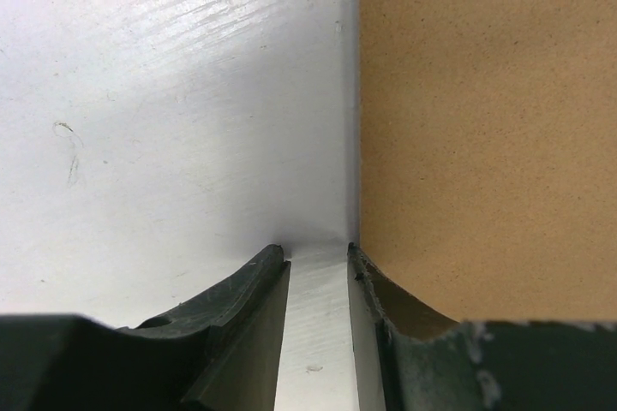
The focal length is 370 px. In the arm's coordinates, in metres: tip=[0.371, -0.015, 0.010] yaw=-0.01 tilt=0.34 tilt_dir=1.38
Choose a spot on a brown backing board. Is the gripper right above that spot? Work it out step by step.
Brown backing board: pixel (528, 94)
Spot straight below the gripper: (315, 252)
Gap right in the image ~ 0.069 m
Gap up in the image ~ 0.063 m
Image right, in the arm's axes = (cos(yaw), sin(yaw)) = (cos(-0.01), sin(-0.01)) = (1.000, -0.010)
Image up, in the arm's axes = (-sin(yaw), cos(yaw)) = (0.010, 1.000)
Move = gap right * image right + gap up * image up = 0.069 * (1.000, -0.010) + 0.063 * (0.010, 1.000) = (0.070, 0.062) m
New position = tip + move = (0.371, -0.015) + (0.070, 0.062) = (0.441, 0.047) m
Length of the move = sqrt(0.070**2 + 0.062**2) = 0.094 m
Lined up (within 0.02 m)? 0.094 >= 0.02, so no
